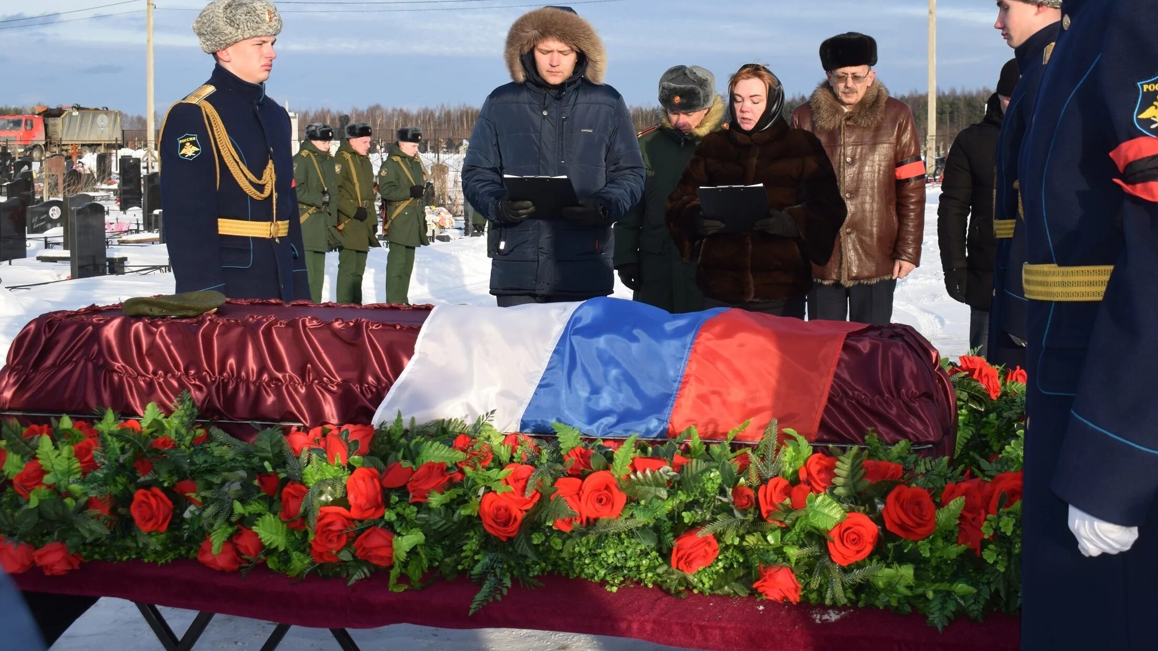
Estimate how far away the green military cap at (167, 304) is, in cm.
323.4
